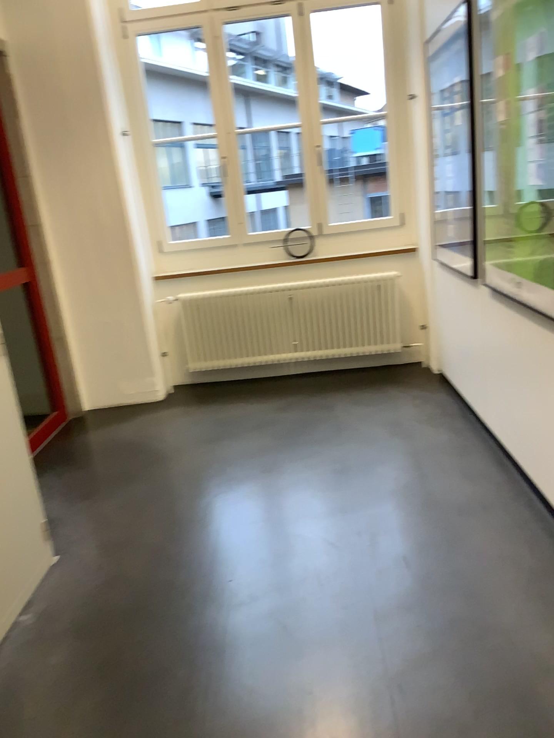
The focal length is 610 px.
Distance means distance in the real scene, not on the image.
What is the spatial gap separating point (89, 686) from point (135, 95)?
3885 millimetres

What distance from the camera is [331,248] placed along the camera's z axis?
4.62 metres

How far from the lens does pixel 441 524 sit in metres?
2.52

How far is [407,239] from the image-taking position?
14.8 feet

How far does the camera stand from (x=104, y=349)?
4379 mm

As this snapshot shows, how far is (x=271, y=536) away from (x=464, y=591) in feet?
2.71

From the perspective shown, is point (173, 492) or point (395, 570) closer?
point (395, 570)

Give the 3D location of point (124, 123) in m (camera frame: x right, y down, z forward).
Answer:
(-1.07, -1.67, 4.32)

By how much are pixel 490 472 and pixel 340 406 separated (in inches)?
50.6

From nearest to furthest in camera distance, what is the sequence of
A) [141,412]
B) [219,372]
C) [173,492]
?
[173,492], [141,412], [219,372]

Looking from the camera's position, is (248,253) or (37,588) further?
(248,253)

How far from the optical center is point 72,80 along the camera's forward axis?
391 cm

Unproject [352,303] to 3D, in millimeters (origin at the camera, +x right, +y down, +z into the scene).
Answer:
(566, -432, 4551)

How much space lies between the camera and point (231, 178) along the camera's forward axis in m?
4.55

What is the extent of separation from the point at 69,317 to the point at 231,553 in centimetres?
241

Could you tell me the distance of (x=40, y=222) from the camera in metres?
4.12

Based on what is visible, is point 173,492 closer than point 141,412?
Yes

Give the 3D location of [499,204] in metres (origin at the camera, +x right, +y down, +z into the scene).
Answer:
(0.93, -0.65, 2.54)

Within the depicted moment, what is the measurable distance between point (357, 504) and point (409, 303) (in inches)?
86.8

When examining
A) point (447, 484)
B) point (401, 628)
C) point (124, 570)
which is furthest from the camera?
point (447, 484)

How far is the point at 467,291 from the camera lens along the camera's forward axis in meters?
3.26

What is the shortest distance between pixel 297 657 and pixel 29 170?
3435mm

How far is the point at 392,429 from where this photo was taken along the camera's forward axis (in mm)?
3553
